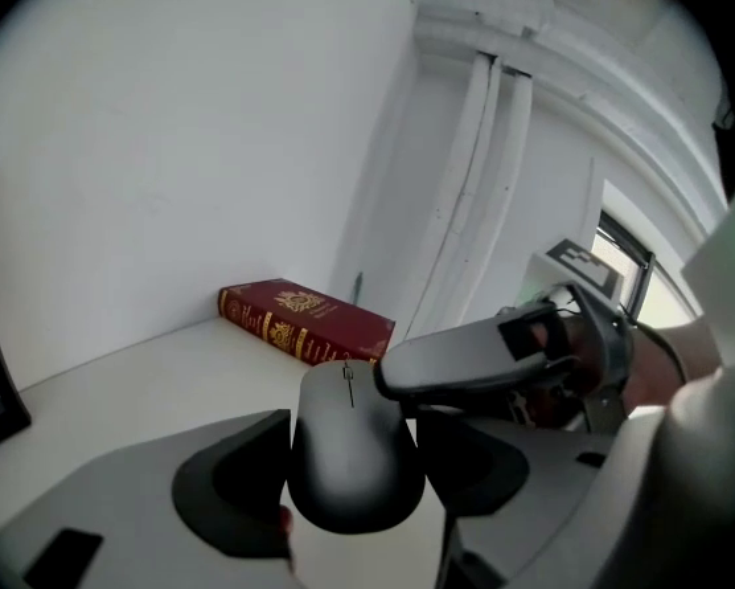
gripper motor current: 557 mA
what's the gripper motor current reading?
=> 557 mA
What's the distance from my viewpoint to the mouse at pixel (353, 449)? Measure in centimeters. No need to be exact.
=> 8 cm
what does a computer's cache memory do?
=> It keeps frequently used data close to the processor so it can be accessed faster.
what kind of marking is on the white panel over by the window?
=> black and white square marker
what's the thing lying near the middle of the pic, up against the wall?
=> a thick dark red book
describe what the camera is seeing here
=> A gripper is holding a computer mouse over a white surface with a thick red and gold book by the wall, and another gripper device and a window are on the right.
